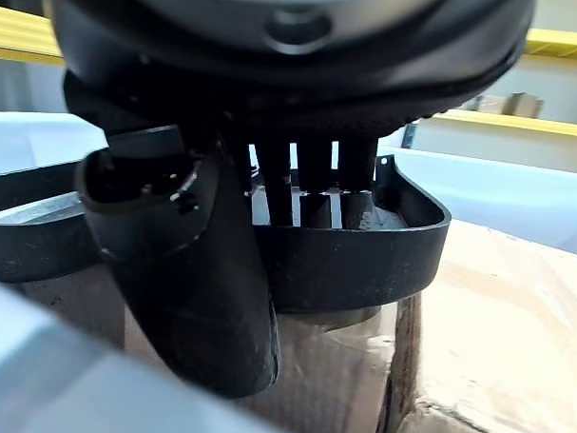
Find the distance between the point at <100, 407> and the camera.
7.2 cm
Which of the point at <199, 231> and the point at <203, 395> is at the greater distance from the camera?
the point at <203, 395>
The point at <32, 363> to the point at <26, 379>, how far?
0.6 cm
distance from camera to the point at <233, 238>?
6.2 cm
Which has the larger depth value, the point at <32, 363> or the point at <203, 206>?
the point at <32, 363>
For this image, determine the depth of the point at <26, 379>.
7.4 cm
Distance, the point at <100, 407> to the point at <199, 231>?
5.9 cm
